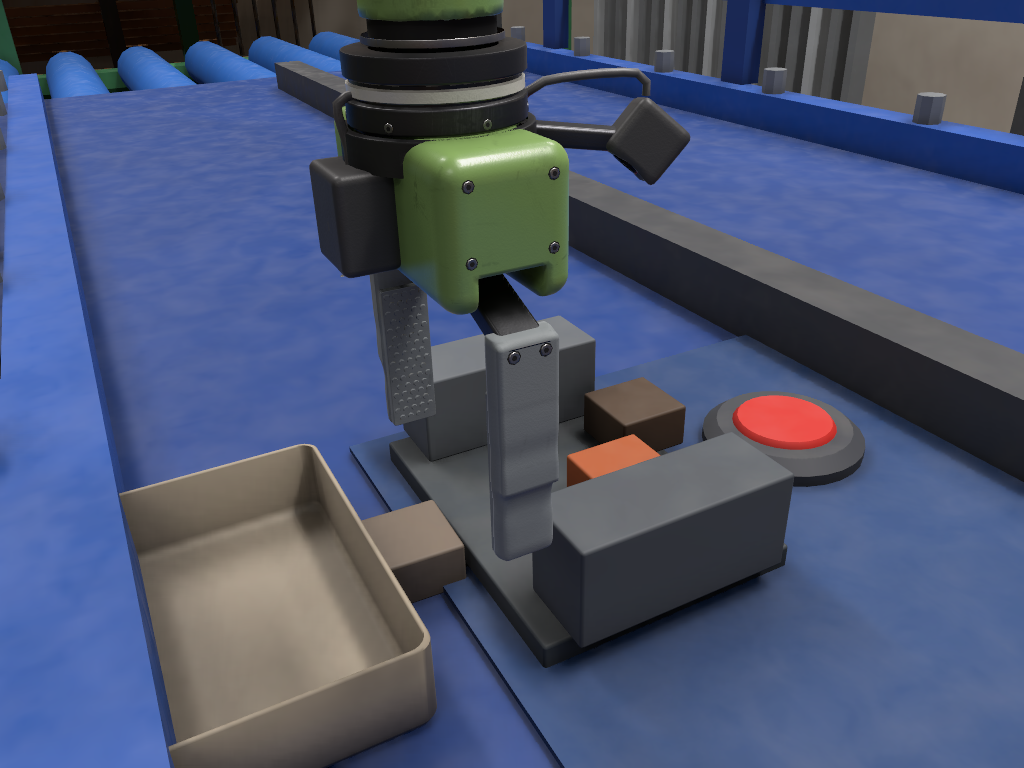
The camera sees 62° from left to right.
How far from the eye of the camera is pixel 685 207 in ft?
3.69

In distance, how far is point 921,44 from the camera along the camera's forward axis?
4631 mm

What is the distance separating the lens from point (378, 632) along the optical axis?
0.45m

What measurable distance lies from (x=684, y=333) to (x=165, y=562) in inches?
18.93

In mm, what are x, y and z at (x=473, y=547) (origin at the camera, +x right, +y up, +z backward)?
(-22, -94, -485)

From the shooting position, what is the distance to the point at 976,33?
4.34 meters

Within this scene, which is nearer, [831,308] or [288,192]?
[831,308]

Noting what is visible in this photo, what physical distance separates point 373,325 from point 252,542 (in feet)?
1.08

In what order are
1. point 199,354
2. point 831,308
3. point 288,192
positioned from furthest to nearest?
point 288,192, point 199,354, point 831,308

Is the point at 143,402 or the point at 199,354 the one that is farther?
the point at 199,354

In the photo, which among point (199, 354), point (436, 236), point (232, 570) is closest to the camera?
point (436, 236)

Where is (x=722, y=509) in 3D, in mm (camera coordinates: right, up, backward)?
(105, -62, -420)

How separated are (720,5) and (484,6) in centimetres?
338.7

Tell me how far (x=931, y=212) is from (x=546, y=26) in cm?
136.3

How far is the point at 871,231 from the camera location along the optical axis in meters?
1.02

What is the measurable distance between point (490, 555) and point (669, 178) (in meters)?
0.91

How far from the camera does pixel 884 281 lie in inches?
34.47

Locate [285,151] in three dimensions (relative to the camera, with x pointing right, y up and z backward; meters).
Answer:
(-0.397, 0.407, -1.481)

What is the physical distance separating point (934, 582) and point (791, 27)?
9.539 ft

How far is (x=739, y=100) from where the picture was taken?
1559mm

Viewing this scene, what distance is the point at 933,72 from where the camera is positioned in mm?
4608

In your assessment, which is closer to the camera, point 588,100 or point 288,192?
point 288,192

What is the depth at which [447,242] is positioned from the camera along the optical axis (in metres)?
0.26
